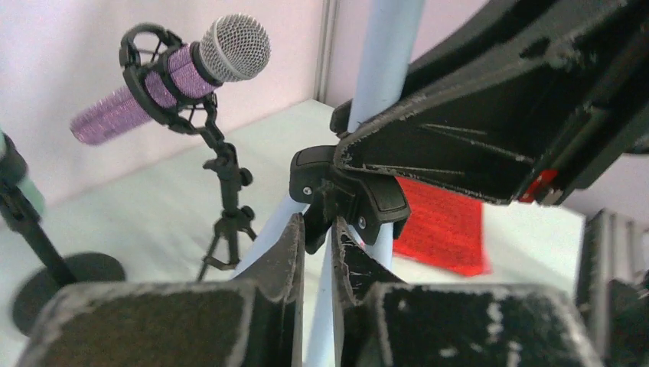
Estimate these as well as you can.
Q: How much more forward travel do the fingers need to be level with the small black knob @ column 246, row 176 (inches)? Roughly is fine.
A: 6
Q: Along the approach direction, how far must the gripper still advance to reach the purple mic (inches)? Roughly is fine.
A: 6
Q: Left/right offset of the purple mic with respect to the end effector (inches)? Roughly is fine.
A: left 3
Q: How far laterally do the gripper fingers have to travel to be aligned with the small black knob @ column 246, row 176 (inches)? Roughly is fine.
A: left 3
